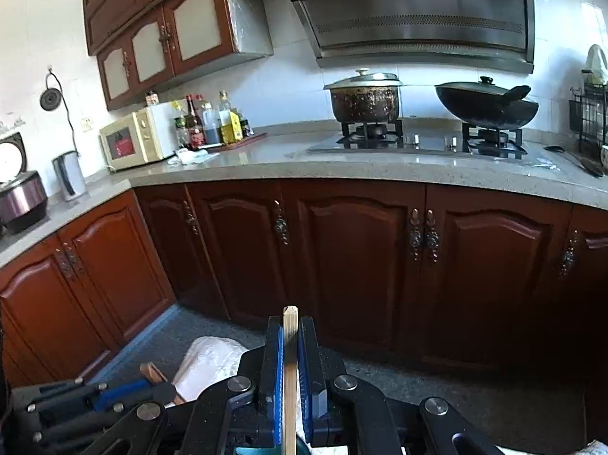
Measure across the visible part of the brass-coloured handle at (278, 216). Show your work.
Actual size ≈ 13.4 cm
Edges: (277, 201), (282, 243)
Size in pixels = √((282 − 277)² + (243 − 201)²) = 42 px
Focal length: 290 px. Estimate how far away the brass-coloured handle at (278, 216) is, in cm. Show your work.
Depth = focal length × actual size / size in pixels = 290 × 13.4 / 42 = 92.5 cm
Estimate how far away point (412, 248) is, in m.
0.698
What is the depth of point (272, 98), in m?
1.215
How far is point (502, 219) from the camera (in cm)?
53.5
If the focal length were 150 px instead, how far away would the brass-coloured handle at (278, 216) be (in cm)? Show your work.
Depth = focal length × actual size / size in pixels = 150 × 13.4 / 42 = 47.9 cm
